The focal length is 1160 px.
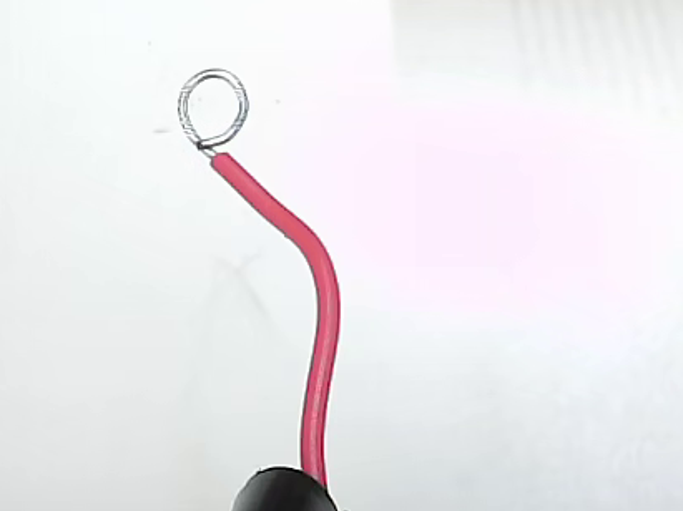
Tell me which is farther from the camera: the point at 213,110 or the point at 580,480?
the point at 213,110

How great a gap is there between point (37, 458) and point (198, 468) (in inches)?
1.49

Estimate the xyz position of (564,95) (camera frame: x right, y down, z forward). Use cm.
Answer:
(5.4, -3.9, 27.4)

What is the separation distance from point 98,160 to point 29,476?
0.263ft

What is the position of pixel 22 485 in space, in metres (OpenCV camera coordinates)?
(-0.072, 0.051, 0.241)

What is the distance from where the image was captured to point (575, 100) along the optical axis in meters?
0.273

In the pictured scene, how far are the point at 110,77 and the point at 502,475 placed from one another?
5.49 inches

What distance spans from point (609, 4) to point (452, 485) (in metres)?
0.132

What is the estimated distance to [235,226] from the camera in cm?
26.4

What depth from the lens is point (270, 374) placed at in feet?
0.816

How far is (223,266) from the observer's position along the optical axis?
26.0 cm

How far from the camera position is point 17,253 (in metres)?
0.265

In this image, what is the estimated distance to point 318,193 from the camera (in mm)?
266

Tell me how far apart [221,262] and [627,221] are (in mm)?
93

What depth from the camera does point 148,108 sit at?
0.280 m

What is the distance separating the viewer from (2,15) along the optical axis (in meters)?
0.297

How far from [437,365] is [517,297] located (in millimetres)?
24

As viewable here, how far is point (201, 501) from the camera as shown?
23.8cm

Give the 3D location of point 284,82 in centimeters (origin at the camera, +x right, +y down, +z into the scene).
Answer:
(-1.4, -4.3, 28.0)
